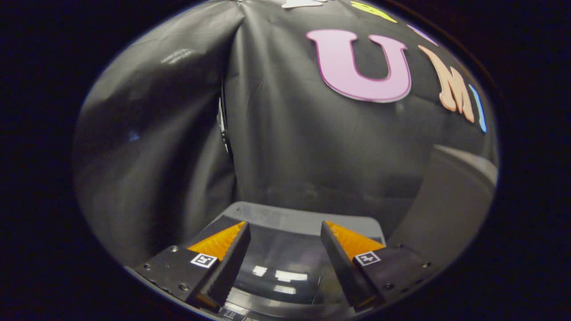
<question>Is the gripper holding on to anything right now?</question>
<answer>No, its fingers are open with nothing held between them.</answer>
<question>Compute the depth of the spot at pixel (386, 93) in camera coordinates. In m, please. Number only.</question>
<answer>0.205</answer>
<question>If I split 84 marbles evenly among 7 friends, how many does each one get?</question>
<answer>12 marbles</answer>
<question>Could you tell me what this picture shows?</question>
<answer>It is a fisheye view past two gripper fingers toward a wrinkled black backdrop decorated with large colourful letters.</answer>
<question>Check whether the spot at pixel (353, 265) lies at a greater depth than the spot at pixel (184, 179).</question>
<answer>no</answer>
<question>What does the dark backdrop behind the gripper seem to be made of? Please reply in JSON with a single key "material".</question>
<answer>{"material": "fabric"}</answer>
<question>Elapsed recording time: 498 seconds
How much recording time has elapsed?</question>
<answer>498 seconds</answer>
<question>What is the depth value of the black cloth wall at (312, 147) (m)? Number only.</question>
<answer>0.297</answer>
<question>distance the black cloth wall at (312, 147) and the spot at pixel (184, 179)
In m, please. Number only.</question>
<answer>0.314</answer>
